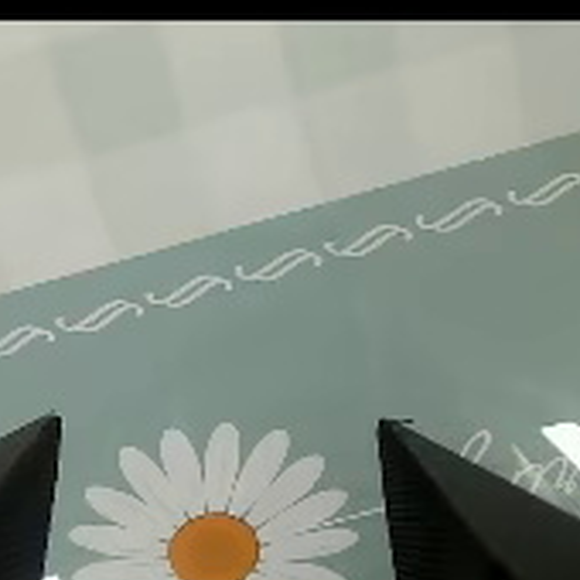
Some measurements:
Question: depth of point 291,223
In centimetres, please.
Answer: Estimated at 30.4 centimetres.

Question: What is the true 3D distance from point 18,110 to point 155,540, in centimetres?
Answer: Approximately 17.8 centimetres.

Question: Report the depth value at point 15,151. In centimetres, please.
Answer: Point 15,151 sits about 28.2 centimetres away.

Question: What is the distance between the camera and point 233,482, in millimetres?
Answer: Around 329 millimetres.

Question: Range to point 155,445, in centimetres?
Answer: Close to 32.0 centimetres.

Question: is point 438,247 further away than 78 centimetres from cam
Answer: no

